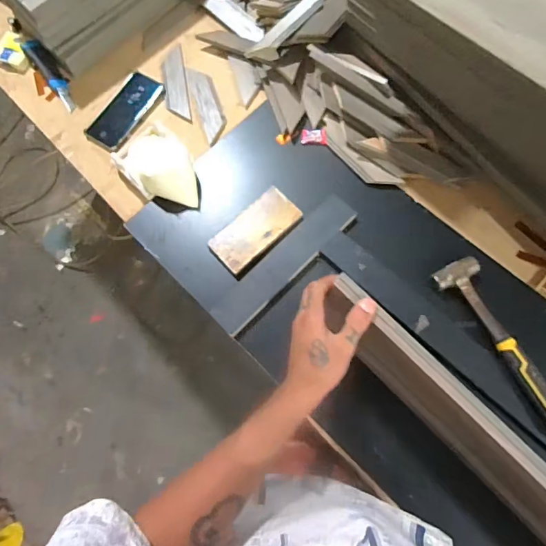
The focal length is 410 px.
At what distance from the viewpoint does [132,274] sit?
1.60 m

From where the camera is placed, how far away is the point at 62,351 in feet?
4.92

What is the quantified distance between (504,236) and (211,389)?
1.14 meters

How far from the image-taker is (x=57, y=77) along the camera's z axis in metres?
0.82

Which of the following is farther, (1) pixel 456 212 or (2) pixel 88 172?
(2) pixel 88 172

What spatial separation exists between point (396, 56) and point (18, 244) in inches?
63.22

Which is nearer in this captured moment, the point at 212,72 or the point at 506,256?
the point at 506,256

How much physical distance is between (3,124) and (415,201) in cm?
177.1

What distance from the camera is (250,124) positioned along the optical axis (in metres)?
0.76

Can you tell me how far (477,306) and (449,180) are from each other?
227 millimetres

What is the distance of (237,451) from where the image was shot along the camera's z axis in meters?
0.42

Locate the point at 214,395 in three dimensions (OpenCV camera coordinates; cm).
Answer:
(-21.5, 44.7, 149.4)

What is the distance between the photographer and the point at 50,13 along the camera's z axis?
0.71 m

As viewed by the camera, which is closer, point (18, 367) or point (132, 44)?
point (132, 44)

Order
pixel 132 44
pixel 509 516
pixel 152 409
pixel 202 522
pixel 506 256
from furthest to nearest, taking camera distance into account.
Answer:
pixel 152 409 > pixel 132 44 > pixel 506 256 > pixel 509 516 > pixel 202 522

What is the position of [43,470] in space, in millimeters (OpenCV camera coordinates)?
(-758, 651, 1347)

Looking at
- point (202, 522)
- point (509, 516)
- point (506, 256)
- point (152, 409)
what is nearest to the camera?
point (202, 522)

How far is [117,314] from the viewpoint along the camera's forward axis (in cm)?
156.8

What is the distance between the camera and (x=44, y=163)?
1.68m

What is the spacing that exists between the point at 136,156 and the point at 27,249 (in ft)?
3.95

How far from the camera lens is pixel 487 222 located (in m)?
0.67

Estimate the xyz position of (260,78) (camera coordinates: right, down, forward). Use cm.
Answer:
(-2.4, -37.1, 77.8)

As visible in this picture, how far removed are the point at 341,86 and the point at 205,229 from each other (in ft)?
1.13
